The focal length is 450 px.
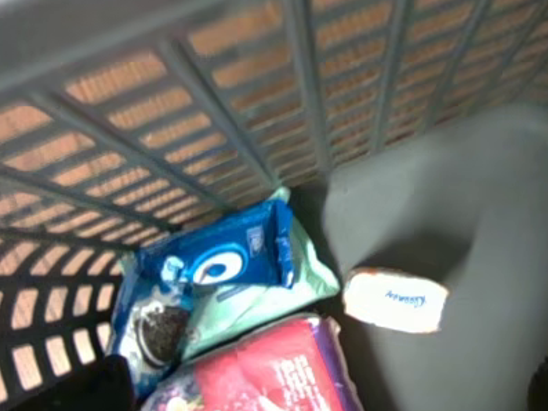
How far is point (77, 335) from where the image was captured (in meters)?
0.29

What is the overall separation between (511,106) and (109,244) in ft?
0.95

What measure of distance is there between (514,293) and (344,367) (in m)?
0.14

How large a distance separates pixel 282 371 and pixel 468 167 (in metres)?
0.19

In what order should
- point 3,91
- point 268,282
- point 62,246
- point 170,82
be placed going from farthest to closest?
point 268,282 → point 62,246 → point 170,82 → point 3,91

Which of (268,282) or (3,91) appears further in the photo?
(268,282)

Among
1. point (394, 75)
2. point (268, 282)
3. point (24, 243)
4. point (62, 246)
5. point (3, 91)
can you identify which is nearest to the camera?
point (3, 91)

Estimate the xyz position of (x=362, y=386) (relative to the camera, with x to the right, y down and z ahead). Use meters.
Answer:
(0.063, 0.129, 0.307)

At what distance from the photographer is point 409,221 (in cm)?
31.6

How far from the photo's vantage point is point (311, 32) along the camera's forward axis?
145mm

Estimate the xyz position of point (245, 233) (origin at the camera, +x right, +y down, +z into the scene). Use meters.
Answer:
(-0.016, 0.017, 0.263)

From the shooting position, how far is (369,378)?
0.31 meters

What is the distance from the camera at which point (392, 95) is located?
221 mm

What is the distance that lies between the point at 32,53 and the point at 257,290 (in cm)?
21.0

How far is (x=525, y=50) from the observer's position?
0.23m

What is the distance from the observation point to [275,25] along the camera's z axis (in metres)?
0.14

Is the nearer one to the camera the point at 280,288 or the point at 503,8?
the point at 503,8

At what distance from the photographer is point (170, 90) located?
148mm

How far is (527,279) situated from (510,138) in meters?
0.10

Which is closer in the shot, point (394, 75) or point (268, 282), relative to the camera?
point (394, 75)

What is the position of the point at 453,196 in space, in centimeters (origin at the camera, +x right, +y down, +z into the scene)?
(13.1, -0.7, 31.4)

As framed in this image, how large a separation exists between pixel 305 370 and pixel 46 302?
0.15 metres

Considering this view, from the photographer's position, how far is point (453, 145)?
318mm
